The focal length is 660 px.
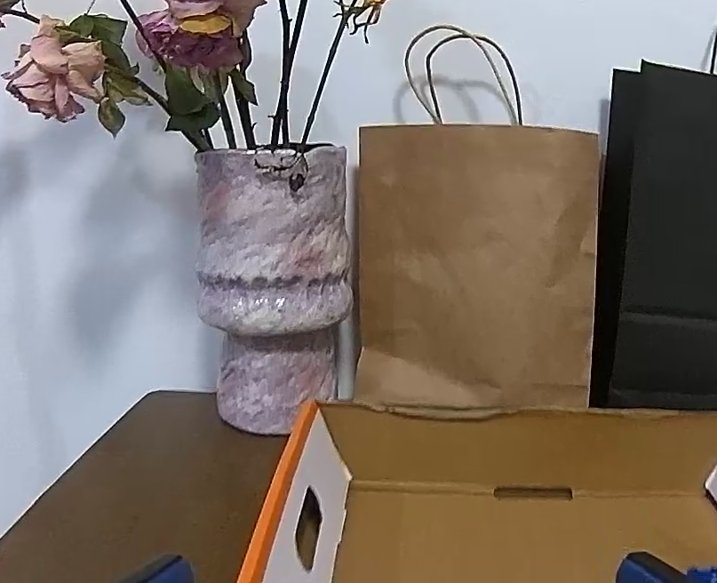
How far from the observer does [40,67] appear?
0.400 m

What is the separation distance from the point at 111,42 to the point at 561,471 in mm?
496

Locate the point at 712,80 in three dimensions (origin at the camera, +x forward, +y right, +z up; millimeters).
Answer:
(451, 270, 176)

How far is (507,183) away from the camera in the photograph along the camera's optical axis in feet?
1.759

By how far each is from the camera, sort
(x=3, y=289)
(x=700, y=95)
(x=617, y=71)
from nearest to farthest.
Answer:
(x=700, y=95)
(x=617, y=71)
(x=3, y=289)

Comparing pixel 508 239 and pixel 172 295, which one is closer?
pixel 508 239

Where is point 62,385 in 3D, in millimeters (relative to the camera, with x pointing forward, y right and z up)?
(715, -346, -98)

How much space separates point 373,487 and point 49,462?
49.2 cm

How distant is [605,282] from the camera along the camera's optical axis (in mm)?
534

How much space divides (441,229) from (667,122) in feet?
0.681

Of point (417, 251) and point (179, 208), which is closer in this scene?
point (417, 251)

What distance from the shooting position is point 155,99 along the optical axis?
1.599 feet

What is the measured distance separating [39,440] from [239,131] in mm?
465

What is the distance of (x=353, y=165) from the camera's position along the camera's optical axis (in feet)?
1.982

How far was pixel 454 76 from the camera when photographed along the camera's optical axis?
57.9 cm

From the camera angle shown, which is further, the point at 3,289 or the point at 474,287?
the point at 3,289

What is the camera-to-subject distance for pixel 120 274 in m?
0.673

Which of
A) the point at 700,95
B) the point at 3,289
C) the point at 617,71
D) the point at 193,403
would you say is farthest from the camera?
the point at 3,289

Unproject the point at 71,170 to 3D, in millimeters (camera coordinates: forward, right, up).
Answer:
(655, -305, 137)

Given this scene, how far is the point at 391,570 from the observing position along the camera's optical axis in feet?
1.226

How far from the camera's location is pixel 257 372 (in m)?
0.549

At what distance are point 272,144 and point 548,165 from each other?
0.223 m

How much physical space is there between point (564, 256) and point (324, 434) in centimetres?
24.9
